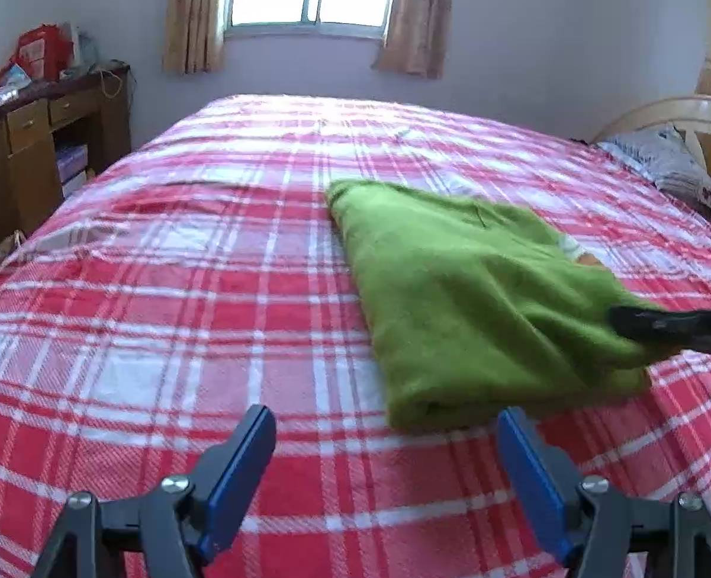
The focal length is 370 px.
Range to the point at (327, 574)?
About 0.121 meters.
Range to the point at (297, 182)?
About 0.468 meters.
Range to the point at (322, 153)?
About 0.587 meters.
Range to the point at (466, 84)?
About 1.921 meters.
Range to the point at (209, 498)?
About 0.071 meters.
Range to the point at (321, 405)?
About 0.199 meters.
